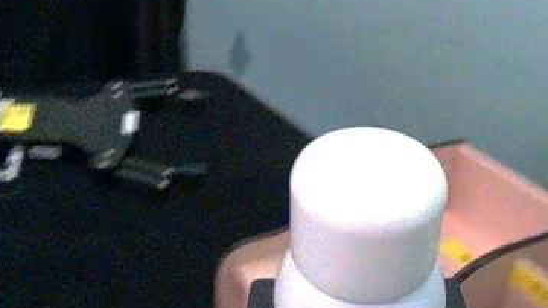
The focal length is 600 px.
Q1. 6.5 cm wide hole, the rounded cap near [369, 191] pass or not
A1. yes

Q2. If I'm looking through this camera, how far away is the rounded cap near [369, 191] in centimeters? Number only.
A2. 11.9

